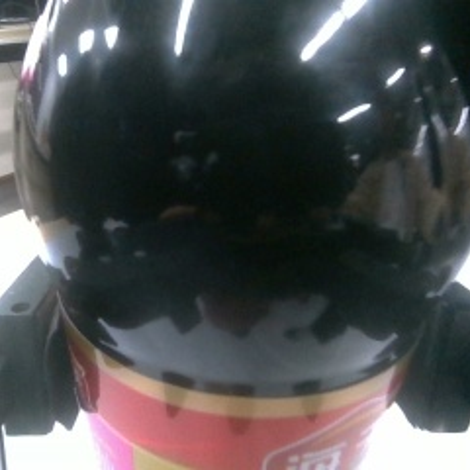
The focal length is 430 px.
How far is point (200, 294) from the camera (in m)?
0.054
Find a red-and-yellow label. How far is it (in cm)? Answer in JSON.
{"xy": [167, 425], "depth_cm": 6.7}
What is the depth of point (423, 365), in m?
0.077
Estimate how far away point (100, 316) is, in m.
0.062
